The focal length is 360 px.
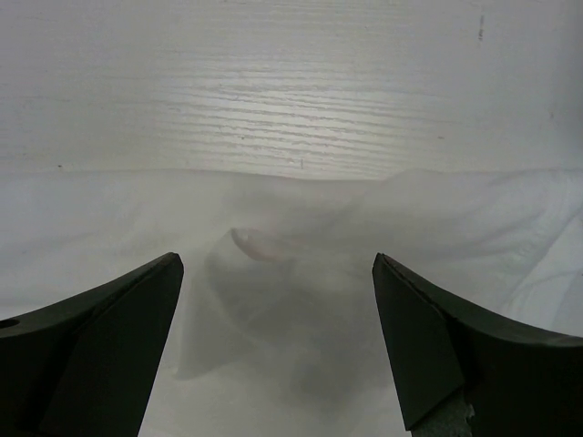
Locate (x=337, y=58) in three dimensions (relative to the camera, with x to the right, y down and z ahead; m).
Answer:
(0.026, -0.094, 0.201)

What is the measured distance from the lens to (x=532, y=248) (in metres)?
0.206

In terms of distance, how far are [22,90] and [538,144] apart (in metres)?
0.306

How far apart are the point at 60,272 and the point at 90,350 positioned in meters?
0.175

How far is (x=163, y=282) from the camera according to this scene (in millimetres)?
129

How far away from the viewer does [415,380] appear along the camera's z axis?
10.2 centimetres

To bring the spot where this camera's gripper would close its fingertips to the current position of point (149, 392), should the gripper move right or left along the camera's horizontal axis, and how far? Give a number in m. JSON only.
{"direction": "left", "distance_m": 0.042}

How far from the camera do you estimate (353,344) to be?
219 millimetres

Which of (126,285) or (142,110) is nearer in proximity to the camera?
(126,285)

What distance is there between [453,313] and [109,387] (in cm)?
9.0

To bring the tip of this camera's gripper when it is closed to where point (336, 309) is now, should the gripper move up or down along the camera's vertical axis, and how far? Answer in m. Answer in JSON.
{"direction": "down", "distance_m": 0.035}

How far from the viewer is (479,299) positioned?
21.2 centimetres

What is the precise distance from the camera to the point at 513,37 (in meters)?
0.194

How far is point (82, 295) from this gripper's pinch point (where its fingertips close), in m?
0.073

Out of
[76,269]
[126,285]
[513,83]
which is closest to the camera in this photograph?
[126,285]

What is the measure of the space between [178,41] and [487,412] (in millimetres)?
223

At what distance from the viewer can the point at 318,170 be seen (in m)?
0.208

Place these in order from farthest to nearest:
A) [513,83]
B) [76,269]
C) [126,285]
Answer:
[76,269], [513,83], [126,285]

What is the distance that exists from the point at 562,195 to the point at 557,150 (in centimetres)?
2.6

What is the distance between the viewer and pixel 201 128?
21.0 cm

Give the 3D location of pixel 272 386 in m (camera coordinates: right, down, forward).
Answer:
(-0.012, 0.104, 0.226)

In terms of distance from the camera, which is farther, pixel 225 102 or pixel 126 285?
pixel 225 102

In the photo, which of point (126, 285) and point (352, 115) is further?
point (352, 115)

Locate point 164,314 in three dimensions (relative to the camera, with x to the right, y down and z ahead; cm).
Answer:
(-4.7, 3.4, 13.1)

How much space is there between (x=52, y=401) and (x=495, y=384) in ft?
0.278

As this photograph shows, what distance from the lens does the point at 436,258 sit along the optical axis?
0.690 feet

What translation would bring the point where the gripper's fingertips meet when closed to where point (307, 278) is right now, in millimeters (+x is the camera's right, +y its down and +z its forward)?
(16, 16, 67)
